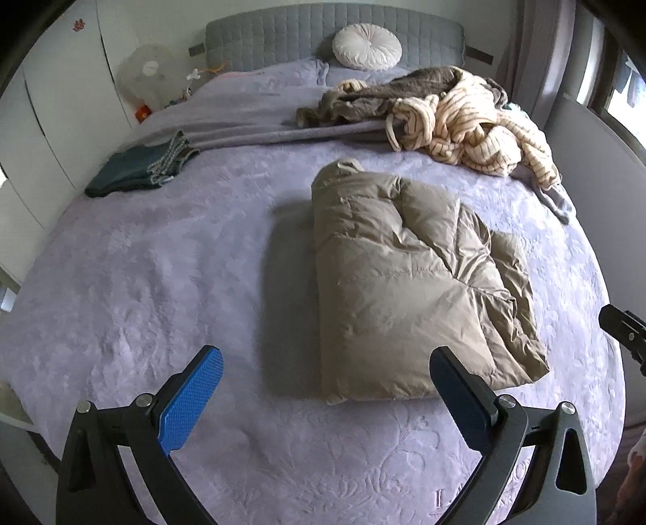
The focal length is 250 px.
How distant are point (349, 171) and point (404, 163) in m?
0.287

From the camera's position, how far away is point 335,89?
1.764ft

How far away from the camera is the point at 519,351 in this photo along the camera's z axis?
19.1 centimetres

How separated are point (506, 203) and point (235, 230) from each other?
608 millimetres

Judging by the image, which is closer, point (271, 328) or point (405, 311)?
point (405, 311)

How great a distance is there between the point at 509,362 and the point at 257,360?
0.967ft

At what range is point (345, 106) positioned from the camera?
496mm

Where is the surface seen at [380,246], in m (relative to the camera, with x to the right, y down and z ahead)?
(0.060, -0.030, 0.262)

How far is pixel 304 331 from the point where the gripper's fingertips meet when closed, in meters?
0.194

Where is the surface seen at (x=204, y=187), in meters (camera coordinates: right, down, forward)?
(-0.282, -0.205, 0.511)

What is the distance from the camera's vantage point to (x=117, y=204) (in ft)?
1.653

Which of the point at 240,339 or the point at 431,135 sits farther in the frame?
the point at 431,135

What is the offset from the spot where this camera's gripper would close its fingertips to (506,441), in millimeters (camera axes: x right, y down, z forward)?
(54, 14, -85)

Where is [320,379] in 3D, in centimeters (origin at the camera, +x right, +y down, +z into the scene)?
(-0.4, 12.7, 28.2)

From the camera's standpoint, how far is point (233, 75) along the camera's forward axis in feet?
3.379

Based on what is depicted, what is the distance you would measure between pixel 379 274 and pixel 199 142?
2.326 ft

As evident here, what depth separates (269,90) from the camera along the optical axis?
2.691 ft

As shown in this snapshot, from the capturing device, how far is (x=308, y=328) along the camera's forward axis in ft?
1.055

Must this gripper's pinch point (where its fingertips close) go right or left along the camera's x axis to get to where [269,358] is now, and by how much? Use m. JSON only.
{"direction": "left", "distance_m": 0.070}

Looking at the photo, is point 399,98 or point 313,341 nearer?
point 313,341

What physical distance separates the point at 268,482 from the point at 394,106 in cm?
74.5

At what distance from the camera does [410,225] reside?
284 mm

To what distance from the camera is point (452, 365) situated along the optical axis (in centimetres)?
8.7

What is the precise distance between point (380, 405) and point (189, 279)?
0.343 meters

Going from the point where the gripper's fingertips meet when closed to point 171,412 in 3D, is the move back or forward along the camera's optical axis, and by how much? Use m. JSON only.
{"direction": "back", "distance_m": 0.067}

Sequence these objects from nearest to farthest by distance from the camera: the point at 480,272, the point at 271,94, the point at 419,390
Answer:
1. the point at 419,390
2. the point at 480,272
3. the point at 271,94

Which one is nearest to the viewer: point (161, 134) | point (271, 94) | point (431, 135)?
point (431, 135)
